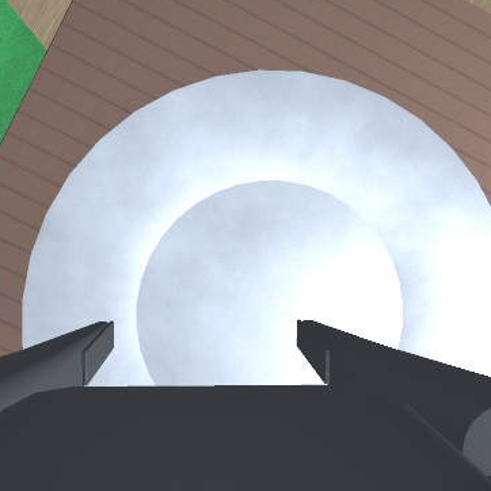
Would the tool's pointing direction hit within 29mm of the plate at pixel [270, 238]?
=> no
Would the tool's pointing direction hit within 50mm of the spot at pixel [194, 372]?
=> yes
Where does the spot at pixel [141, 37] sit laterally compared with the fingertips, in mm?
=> left 36
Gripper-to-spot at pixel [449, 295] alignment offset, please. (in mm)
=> right 136, up 11
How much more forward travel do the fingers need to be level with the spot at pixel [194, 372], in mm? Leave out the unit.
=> 26
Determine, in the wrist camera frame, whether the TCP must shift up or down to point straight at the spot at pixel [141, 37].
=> up
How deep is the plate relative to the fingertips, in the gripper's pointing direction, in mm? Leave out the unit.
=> 30
